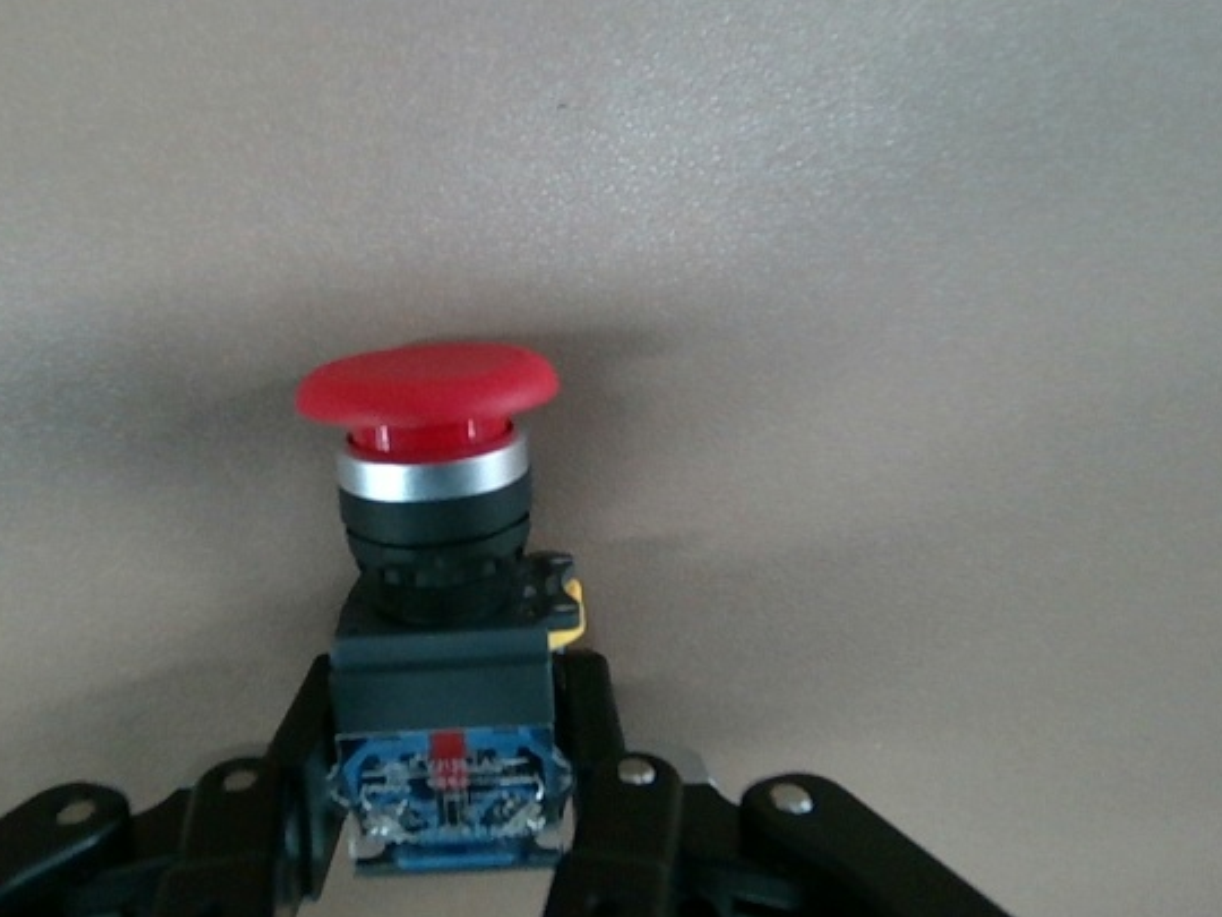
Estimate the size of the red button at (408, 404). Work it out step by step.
Physical size ≈ 3.7 cm
Edge pixels: (310, 417), (557, 386)
Apparent size = √((557 - 310)² + (417 - 386)²) = 249 px
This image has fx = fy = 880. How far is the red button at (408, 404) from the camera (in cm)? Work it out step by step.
Depth = focal length · physical size / apparent size = 880 · 3.7 / 249 = 13.1 cm
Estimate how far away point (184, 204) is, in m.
0.147
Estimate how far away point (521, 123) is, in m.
0.144
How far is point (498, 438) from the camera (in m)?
0.133
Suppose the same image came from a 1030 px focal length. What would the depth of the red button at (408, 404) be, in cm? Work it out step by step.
Depth = focal length · physical size / apparent size = 1030 · 3.7 / 249 = 15.3 cm
